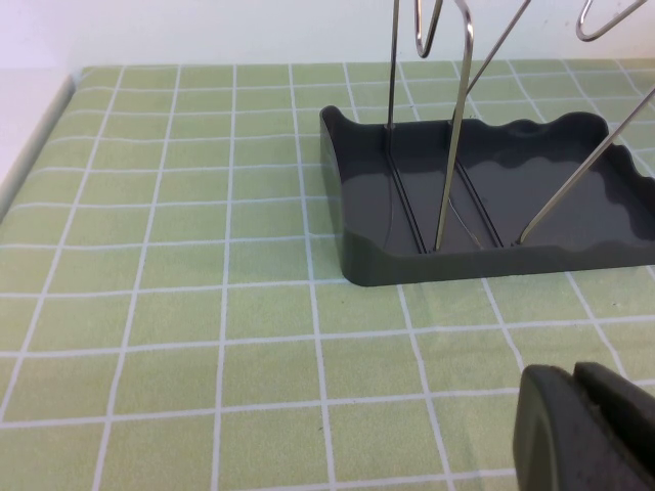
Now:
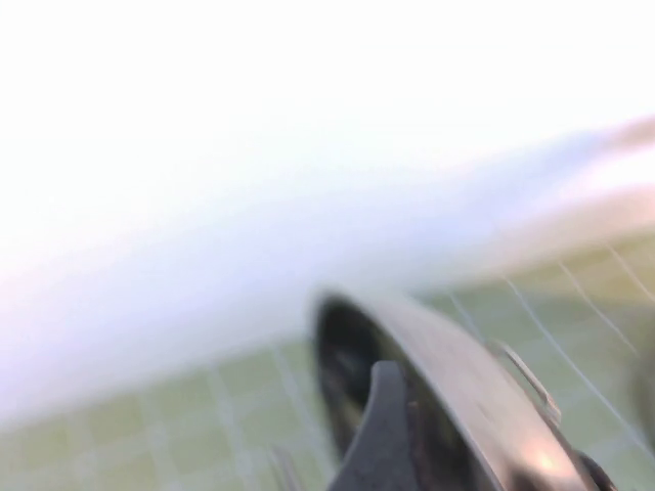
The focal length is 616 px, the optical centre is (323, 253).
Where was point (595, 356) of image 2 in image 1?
out of view
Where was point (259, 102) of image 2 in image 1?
out of view
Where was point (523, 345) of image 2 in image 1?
[618, 97]
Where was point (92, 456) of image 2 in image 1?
[229, 94]
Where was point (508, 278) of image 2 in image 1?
[619, 61]
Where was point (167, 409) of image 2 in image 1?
[293, 82]
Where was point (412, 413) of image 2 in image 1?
on the gripper
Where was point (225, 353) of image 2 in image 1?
[350, 54]
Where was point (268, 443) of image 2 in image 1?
[371, 110]
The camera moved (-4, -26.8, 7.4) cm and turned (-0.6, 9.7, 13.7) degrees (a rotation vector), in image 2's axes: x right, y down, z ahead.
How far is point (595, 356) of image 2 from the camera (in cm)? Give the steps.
Same point in image 1: out of view, so can't triangulate
Depth ≈ 50.0 cm
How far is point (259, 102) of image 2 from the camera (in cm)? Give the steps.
Same point in image 1: out of view, so can't triangulate
Depth ≈ 34.9 cm
